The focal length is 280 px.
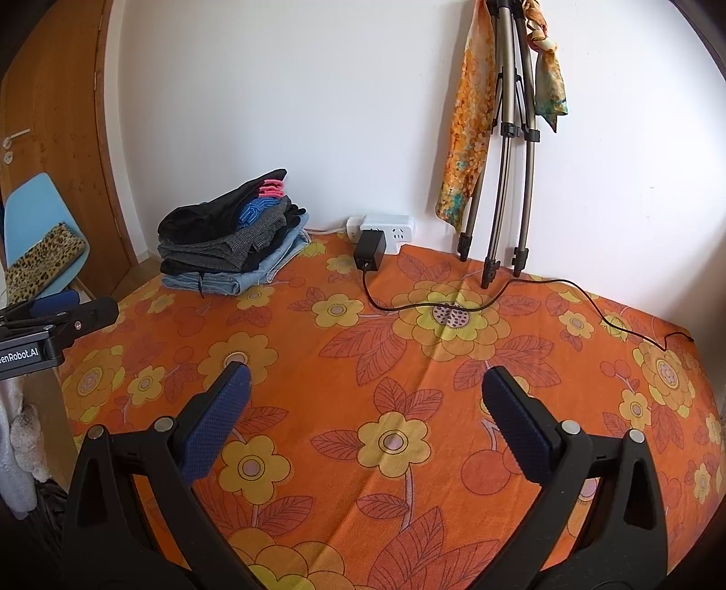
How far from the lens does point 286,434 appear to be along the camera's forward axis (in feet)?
0.77

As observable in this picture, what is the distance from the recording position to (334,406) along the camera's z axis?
0.26 meters

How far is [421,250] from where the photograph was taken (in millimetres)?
540

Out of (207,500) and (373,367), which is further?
(373,367)

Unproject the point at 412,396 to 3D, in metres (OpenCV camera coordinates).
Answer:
(0.050, 0.113, 0.269)

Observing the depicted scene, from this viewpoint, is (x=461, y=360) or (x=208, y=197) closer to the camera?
(x=461, y=360)

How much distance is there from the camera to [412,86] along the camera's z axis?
390 millimetres

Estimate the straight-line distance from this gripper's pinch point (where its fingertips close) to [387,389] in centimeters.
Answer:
16.8

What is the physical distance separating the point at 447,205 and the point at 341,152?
0.24 metres

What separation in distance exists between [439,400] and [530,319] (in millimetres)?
207

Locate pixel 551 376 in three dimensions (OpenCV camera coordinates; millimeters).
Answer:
(228, 108, 272)

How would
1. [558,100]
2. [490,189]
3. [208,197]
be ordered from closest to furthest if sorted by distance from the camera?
[558,100] → [490,189] → [208,197]

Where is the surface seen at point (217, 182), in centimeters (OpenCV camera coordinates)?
(-45.6, -32.6, 74.0)

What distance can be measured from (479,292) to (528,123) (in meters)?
0.28

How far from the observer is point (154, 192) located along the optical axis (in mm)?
1013

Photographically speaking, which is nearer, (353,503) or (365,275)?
(353,503)

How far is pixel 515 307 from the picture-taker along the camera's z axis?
38.5 centimetres

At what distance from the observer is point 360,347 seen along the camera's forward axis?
13.06 inches

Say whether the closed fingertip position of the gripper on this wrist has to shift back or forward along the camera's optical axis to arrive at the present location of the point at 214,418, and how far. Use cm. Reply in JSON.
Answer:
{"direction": "back", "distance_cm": 5.5}

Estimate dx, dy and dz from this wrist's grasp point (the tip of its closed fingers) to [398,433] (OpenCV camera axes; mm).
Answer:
(31, 100, 106)

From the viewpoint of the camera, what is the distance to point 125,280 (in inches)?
48.57

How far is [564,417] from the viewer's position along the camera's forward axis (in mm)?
223

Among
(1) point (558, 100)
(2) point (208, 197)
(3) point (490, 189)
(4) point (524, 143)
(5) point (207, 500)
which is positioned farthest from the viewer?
(2) point (208, 197)

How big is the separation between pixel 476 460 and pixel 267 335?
28.9cm

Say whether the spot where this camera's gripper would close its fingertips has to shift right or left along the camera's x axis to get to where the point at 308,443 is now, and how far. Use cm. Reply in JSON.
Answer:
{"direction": "left", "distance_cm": 5.2}

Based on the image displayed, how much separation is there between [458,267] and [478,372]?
23.9 centimetres

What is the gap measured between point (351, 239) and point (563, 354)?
1.450 ft
